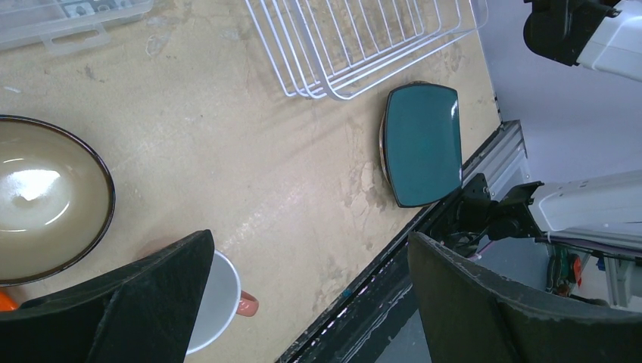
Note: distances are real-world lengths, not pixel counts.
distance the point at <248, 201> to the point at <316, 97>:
5.9in
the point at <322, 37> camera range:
16.6in
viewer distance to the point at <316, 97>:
15.6in
